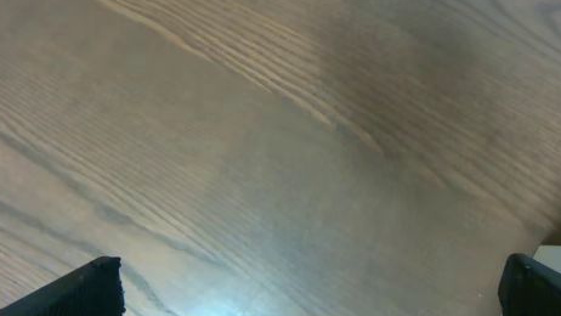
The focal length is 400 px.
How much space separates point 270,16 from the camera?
0.46 meters

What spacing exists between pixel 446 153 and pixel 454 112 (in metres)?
0.05

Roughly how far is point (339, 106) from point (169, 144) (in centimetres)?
19.0

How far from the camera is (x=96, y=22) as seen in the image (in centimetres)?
47.1

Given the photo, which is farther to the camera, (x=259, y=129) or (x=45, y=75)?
(x=45, y=75)

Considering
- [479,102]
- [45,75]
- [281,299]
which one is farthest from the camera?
[45,75]

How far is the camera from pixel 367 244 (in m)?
0.40

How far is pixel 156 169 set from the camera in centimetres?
43.1

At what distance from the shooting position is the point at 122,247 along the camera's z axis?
1.367 ft

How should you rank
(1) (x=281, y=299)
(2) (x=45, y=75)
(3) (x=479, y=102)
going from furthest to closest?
(2) (x=45, y=75) > (3) (x=479, y=102) > (1) (x=281, y=299)

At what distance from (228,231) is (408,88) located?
0.819 ft

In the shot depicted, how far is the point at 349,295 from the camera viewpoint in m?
0.39

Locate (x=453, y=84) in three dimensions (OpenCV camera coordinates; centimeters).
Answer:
(19.5, -8.3, 42.8)

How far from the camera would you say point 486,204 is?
0.40 m

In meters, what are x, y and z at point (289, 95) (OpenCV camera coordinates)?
(0.011, -0.070, 0.438)

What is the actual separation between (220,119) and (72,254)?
20.4cm

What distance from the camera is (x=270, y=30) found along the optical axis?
17.94 inches

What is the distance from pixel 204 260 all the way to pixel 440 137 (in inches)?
10.99

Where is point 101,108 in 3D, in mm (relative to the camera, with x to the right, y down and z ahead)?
(-199, -55, 448)

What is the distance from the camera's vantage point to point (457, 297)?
38.6 centimetres

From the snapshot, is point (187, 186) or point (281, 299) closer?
point (281, 299)

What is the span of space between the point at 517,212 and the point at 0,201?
0.54 metres

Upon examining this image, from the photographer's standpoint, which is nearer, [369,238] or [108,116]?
[369,238]
